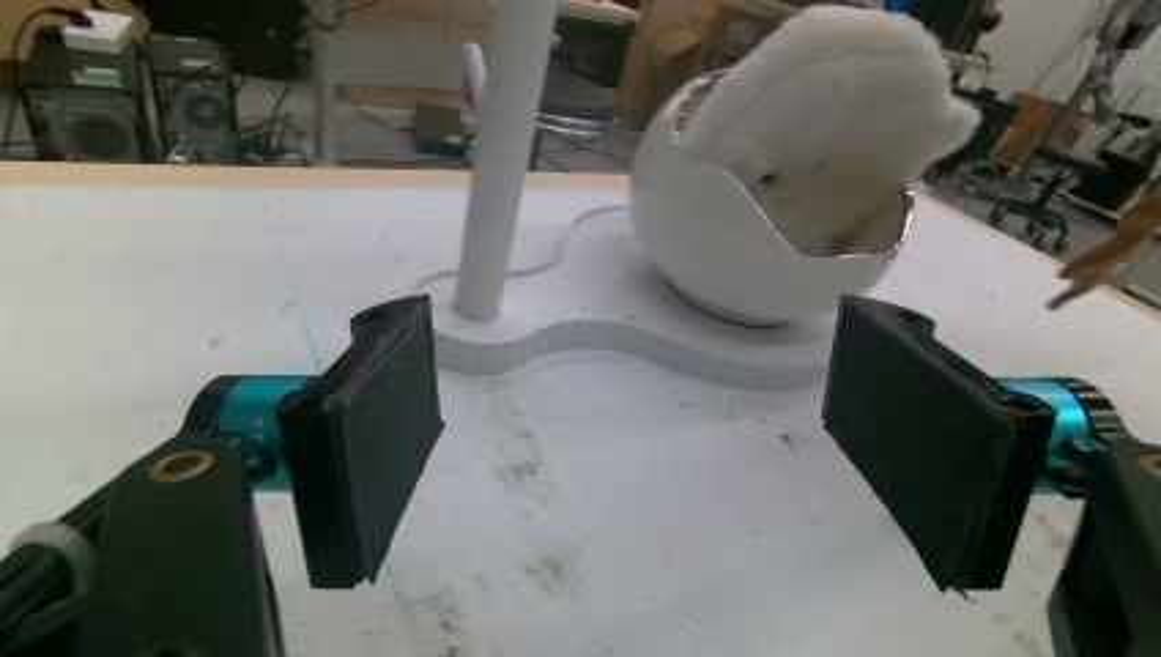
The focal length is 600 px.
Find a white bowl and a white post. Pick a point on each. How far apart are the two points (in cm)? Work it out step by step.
White bowl: pixel (716, 245), depth ~ 26.2 cm
White post: pixel (527, 61), depth ~ 20.1 cm
Offset in the image plane ~ 9.4 cm
Depth offset = 26.2 - 20.1 = 6.1 cm
Distance = sqrt(offset in the image plane**2 + depth offset**2) = sqrt(9.4**2 + 6.1**2) = 11.2 cm
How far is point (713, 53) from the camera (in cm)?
262.0
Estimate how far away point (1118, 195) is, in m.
3.56
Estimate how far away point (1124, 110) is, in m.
3.65
